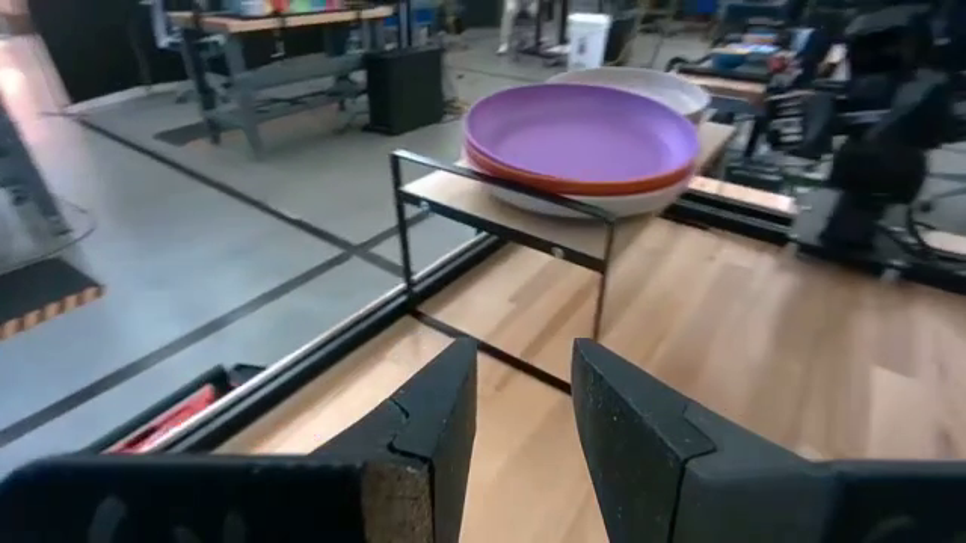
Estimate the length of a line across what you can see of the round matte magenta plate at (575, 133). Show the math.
Real size ≈ 19.2 cm
Edge pixels: (467, 118), (697, 148)
Size in pixels = √((697 - 467)² + (148 - 118)²) = 232 px
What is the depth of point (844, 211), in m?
0.603
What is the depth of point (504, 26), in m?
5.074
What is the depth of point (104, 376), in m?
1.670
